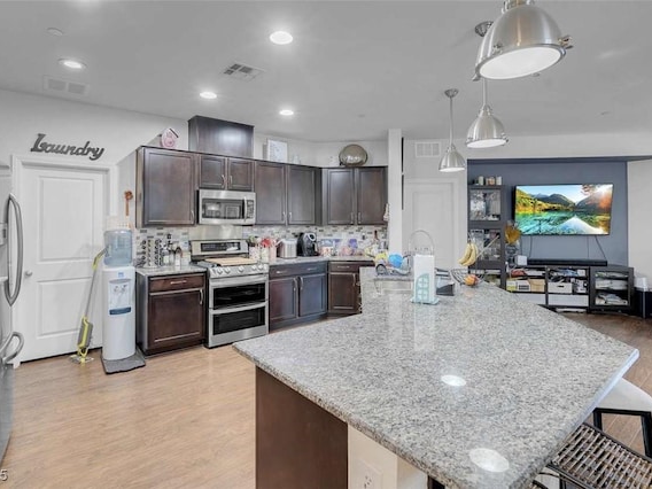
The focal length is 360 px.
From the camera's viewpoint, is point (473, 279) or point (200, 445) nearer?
point (200, 445)

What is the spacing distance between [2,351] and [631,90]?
18.5 feet

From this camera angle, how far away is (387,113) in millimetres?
4287

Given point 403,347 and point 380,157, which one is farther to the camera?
point 380,157

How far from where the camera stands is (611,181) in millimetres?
6062

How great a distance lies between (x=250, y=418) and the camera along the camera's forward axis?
258cm

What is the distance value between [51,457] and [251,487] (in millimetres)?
1258

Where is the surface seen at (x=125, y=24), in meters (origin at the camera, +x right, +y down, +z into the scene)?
(-1.33, -1.45, 2.35)

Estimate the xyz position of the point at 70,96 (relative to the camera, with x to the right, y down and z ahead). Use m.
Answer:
(-2.58, -1.49, 3.56)

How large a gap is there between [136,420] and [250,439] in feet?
2.85

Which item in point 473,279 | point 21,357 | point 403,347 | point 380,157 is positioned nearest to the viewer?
point 403,347

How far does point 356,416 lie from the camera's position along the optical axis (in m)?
0.94

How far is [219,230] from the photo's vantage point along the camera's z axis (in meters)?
4.75

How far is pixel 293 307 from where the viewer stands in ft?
15.9

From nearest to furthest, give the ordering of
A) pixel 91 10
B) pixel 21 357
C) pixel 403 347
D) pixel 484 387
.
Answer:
pixel 484 387 → pixel 403 347 → pixel 91 10 → pixel 21 357

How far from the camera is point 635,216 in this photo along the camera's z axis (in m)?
5.97

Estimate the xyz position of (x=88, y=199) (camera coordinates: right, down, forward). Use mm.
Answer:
(-2589, -495, 3855)

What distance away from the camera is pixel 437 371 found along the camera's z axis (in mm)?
1210

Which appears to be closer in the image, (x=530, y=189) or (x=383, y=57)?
(x=383, y=57)

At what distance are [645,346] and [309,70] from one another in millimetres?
4789

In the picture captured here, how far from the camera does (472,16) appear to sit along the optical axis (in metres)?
2.36

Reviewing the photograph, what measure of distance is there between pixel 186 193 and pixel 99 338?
187 centimetres

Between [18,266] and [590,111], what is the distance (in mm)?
5735
